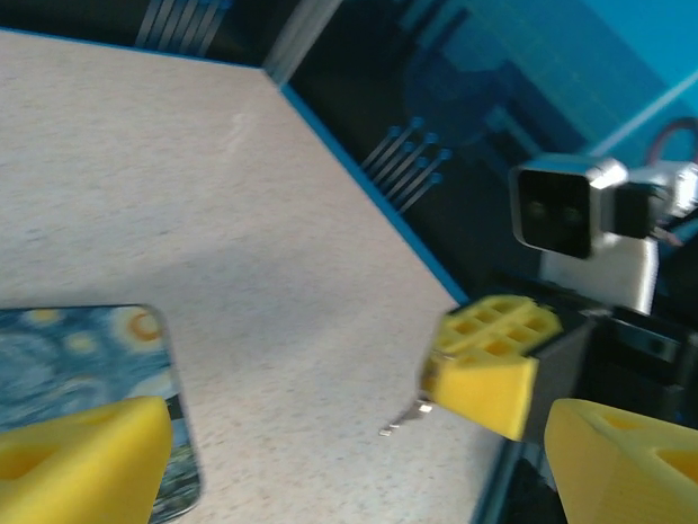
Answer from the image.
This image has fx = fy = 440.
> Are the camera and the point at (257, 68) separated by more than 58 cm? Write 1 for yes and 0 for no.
1
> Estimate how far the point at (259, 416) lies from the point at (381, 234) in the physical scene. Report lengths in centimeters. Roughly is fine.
39 cm
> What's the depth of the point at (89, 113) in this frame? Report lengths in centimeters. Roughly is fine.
46 cm
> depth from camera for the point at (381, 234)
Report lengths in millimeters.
698 mm
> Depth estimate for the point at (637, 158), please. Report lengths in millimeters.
598 mm
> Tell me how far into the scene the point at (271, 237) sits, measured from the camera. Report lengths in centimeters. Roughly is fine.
53 cm
